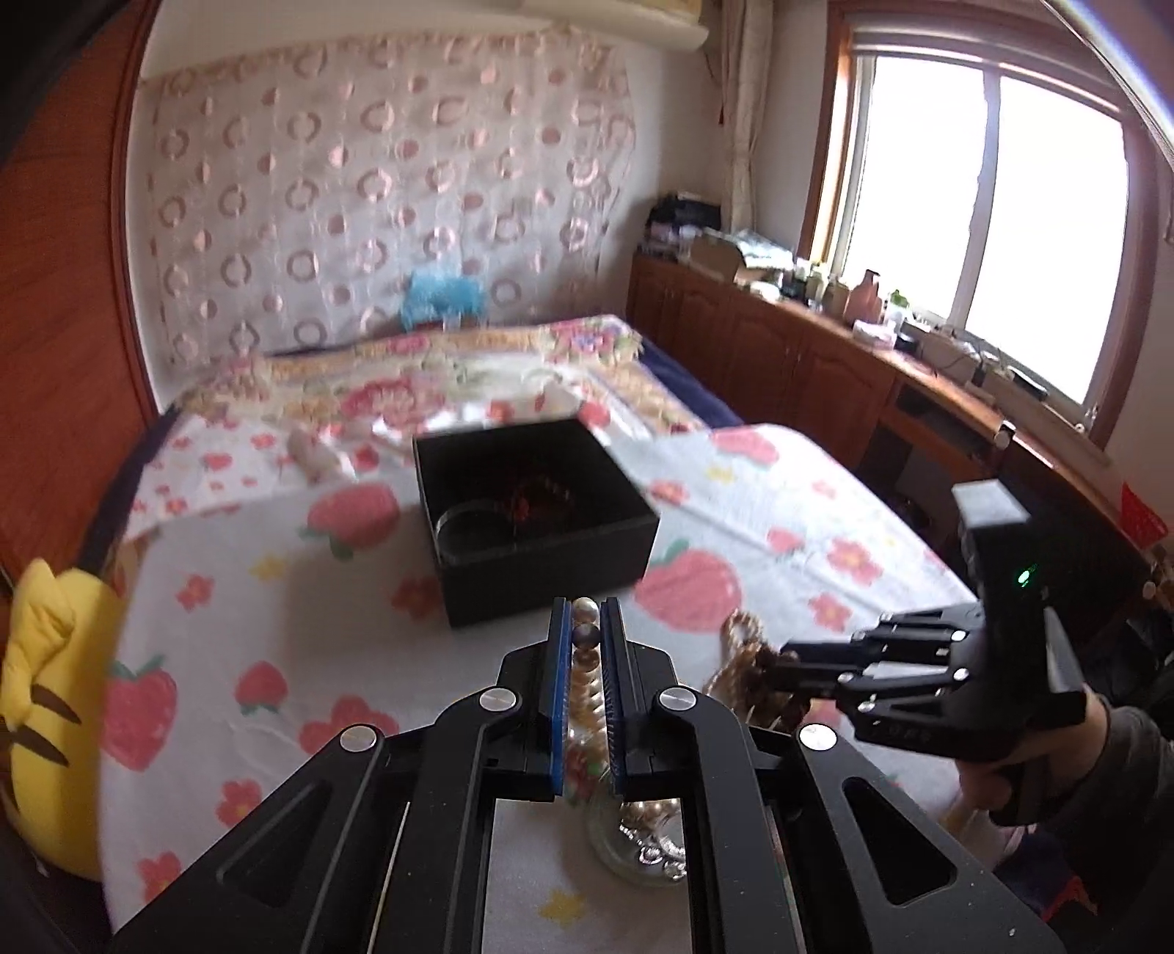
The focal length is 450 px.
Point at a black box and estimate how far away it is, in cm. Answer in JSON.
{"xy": [601, 551], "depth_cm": 25.2}
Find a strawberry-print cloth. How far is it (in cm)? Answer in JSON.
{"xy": [315, 627], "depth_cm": 22.9}
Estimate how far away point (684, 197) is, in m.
1.792
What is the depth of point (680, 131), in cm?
170.6
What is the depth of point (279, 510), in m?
0.299
